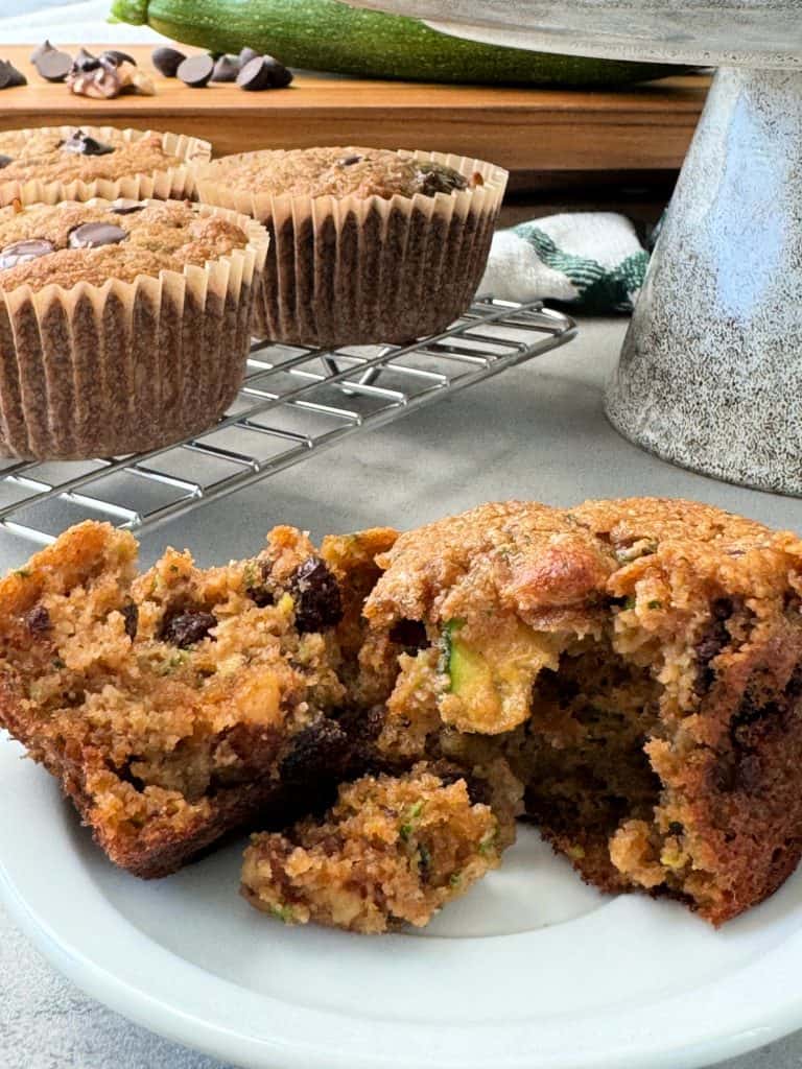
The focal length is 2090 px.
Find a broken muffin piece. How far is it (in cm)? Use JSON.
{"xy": [377, 854], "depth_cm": 32.5}
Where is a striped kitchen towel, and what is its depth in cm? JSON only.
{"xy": [569, 261], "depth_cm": 57.6}
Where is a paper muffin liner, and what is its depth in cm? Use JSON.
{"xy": [370, 258], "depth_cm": 50.6}
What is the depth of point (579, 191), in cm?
67.3
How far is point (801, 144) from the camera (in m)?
0.467
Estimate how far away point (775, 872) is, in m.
0.329
